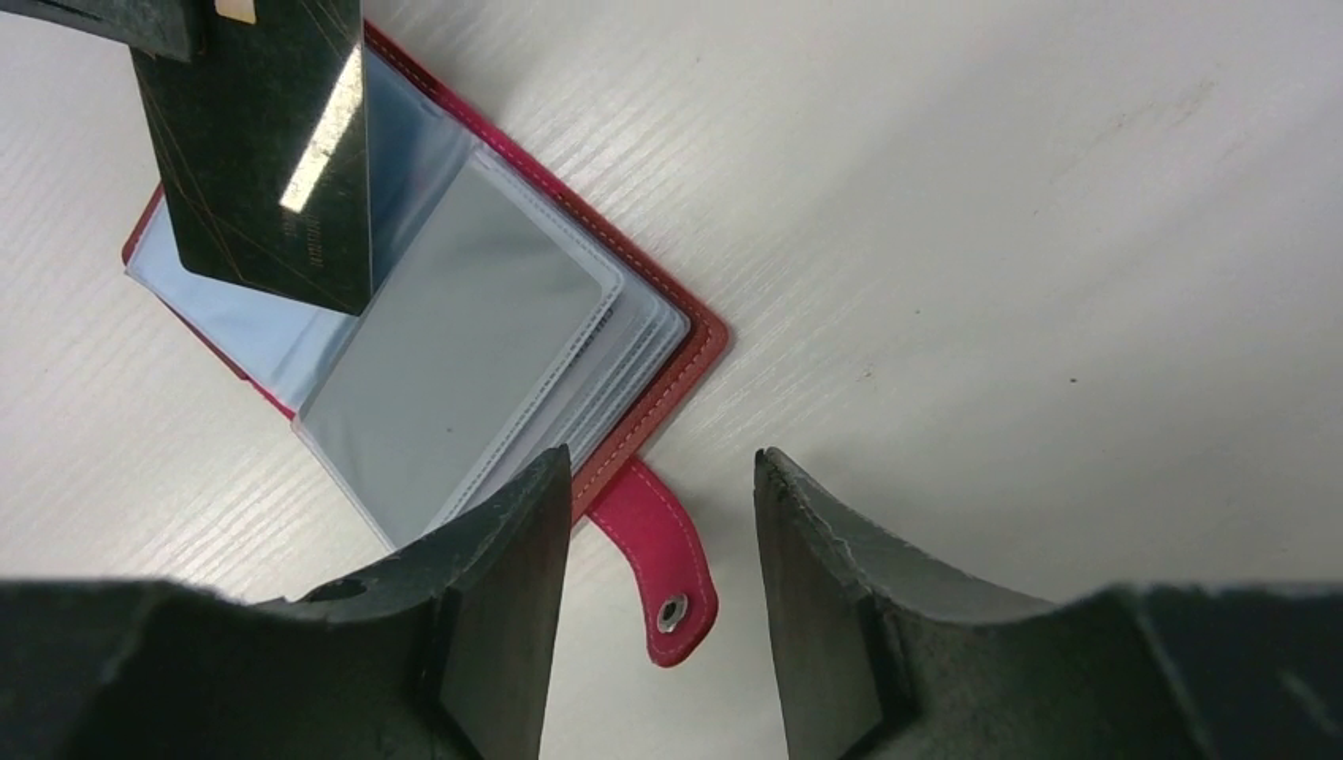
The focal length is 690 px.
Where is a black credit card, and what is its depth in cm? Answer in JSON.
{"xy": [254, 110], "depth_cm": 15.4}
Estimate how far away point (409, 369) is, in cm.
17.5
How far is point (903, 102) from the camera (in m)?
0.158
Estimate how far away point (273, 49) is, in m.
0.147
